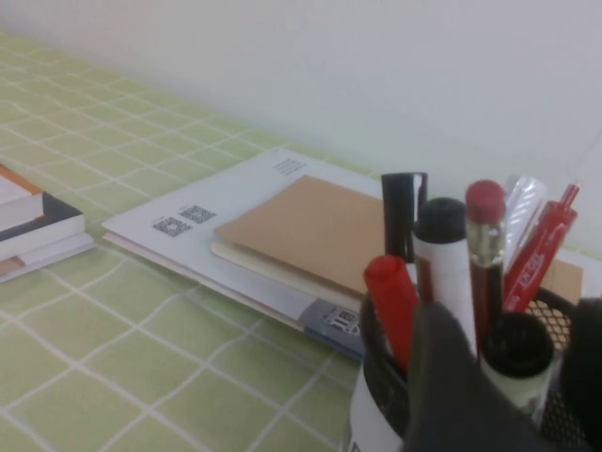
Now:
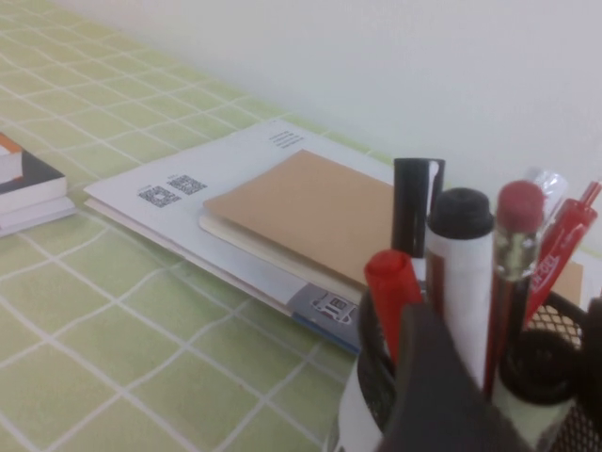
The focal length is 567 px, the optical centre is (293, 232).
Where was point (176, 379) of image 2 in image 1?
[198, 395]
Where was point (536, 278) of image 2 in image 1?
[524, 275]
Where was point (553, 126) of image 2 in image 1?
[544, 137]
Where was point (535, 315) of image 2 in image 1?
[527, 310]
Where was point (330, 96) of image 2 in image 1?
[329, 123]
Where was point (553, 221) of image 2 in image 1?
[537, 223]
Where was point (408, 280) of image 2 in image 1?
[403, 281]
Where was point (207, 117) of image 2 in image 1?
[212, 150]
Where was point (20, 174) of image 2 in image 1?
[41, 214]
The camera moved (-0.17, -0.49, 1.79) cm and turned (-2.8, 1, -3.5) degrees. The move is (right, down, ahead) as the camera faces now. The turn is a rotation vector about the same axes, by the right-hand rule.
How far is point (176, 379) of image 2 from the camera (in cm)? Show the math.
Same point in image 1: (198, 395)
Lens distortion: small
Corrected for the turn = (198, 395) rotated by (2.8, -1, 3.5) degrees = (180, 360)
Shift in y = 360 - 379 = -19 px
Pixels from centre = 360 - 232 = 128 px
Depth = (focal length · move down - pixels from centre · move ahead) / shift = (567 · (-0.49) - 128 · 1.79) / (-19) = (-277.83 - 229.12) / (-19) = -506.95 / (-19) = 26.7 cm
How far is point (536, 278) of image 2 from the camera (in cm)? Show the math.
Same point in image 1: (524, 275)
Lens distortion: small
Corrected for the turn = (524, 275) rotated by (2.8, -1, 3.5) degrees = (510, 261)
Shift in x = 510 - 536 = -26 px
Pixels from centre = 510 - 293 = 217 px
Depth = (focal length · move right - pixels from centre · move ahead) / shift = (567 · (-0.17) - 217 · 1.79) / (-26) = (-96.39 - 388.43) / (-26) = -484.82 / (-26) = 18.6 cm
